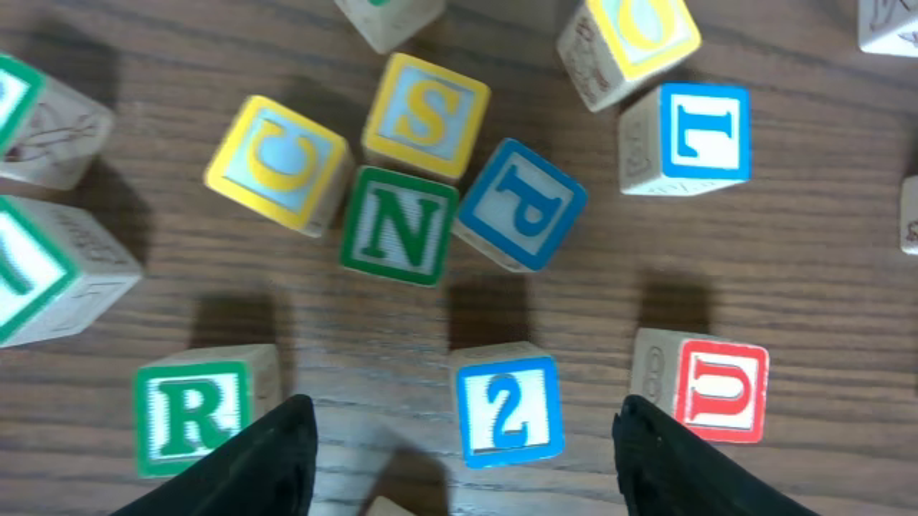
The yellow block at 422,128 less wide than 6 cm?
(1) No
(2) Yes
2
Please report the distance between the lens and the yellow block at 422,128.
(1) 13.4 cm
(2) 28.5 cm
1
